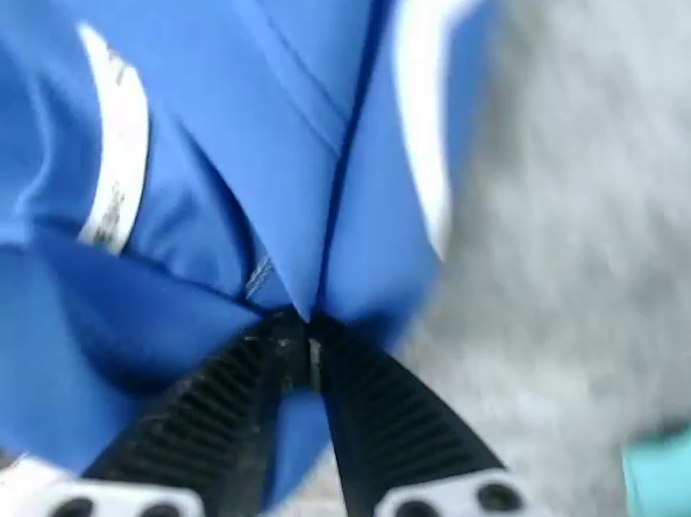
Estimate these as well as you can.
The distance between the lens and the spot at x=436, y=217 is 110mm.
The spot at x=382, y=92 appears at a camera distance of 94mm.
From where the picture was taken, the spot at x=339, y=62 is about 95mm away.
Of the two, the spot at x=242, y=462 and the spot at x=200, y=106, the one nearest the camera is the spot at x=242, y=462.
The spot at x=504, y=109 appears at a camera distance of 96mm.
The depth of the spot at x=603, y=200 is 105mm.
